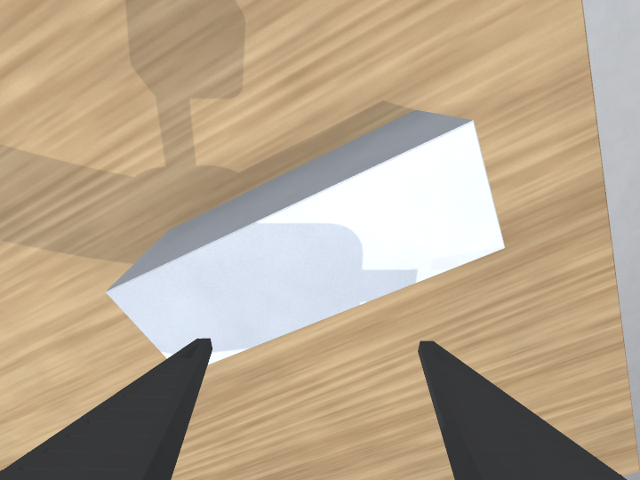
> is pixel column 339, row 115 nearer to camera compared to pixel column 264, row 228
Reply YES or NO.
NO
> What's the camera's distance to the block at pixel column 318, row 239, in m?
0.118m
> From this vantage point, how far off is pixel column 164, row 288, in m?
0.126m
